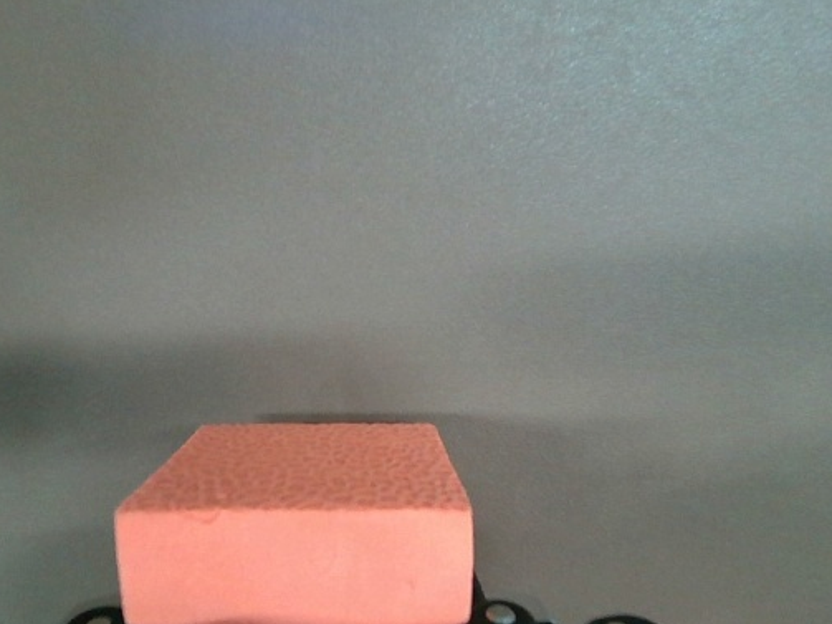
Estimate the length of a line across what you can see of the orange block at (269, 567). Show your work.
Physical size ~ 6.0 cm
Edge pixels: (119, 567), (472, 567)
Size in the image = 472 - 119 = 353 px
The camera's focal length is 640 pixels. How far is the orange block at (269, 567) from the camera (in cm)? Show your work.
Depth = focal length * physical size / size in the image = 640 * 6.0 / 353 = 10.9 cm
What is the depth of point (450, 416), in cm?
18.0
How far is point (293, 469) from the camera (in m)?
0.129
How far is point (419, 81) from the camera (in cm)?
16.5
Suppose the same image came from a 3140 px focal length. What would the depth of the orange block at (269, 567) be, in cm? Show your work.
Depth = focal length * physical size / size in the image = 3140 * 6.0 / 353 = 53.4 cm
